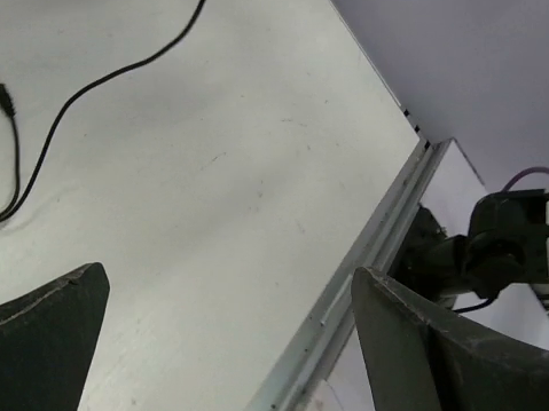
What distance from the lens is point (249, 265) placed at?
370 millimetres

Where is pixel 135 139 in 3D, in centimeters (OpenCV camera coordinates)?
(-10.6, -5.0, 33.9)

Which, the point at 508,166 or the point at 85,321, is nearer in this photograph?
the point at 85,321

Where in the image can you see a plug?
(0, 93)

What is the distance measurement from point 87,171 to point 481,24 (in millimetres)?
556

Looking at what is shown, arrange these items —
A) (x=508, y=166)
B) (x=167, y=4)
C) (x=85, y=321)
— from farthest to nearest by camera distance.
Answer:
1. (x=508, y=166)
2. (x=167, y=4)
3. (x=85, y=321)

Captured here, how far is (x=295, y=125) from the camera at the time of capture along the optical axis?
1.569 feet

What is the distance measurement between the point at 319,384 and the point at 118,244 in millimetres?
202

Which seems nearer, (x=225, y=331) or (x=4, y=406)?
(x=4, y=406)

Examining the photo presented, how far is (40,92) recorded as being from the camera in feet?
0.98

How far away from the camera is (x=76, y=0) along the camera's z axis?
0.35m

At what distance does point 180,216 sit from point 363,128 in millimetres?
310

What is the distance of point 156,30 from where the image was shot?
1.289 feet

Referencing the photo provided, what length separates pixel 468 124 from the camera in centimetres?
69.7

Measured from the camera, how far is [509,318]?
648 millimetres

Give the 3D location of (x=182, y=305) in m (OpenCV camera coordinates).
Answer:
(-0.066, 0.071, 0.315)

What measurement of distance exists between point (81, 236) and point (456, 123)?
1.961 feet

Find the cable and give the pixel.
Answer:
[103, 79]

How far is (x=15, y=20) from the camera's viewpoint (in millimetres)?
306
